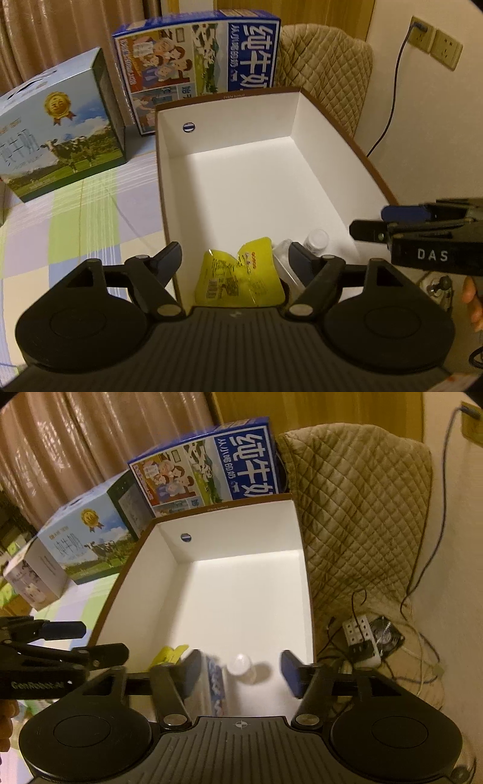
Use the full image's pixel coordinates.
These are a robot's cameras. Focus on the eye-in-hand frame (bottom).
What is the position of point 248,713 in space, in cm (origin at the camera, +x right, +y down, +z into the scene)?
(1.0, 13.6, 24.7)

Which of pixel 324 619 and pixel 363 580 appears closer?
pixel 363 580

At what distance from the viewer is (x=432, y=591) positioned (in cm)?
48.3

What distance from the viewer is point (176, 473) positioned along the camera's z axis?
1.191 ft

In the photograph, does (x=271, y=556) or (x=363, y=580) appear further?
(x=363, y=580)

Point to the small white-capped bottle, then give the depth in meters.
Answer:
(241, 667), 0.238 meters

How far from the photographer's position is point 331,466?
1.246 ft

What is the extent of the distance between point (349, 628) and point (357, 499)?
0.331 metres

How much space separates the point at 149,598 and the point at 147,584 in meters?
0.024

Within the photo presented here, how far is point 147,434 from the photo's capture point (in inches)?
38.42

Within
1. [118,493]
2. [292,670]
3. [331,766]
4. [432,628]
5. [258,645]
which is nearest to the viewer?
[331,766]

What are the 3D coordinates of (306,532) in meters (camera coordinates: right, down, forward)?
(0.147, -0.153, 0.477)

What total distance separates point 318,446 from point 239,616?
0.362 meters

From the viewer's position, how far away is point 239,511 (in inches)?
13.35

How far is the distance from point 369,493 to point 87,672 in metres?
0.576

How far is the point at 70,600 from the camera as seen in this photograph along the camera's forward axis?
0.493 metres

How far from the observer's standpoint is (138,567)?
320 mm

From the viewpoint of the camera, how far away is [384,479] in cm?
38.2
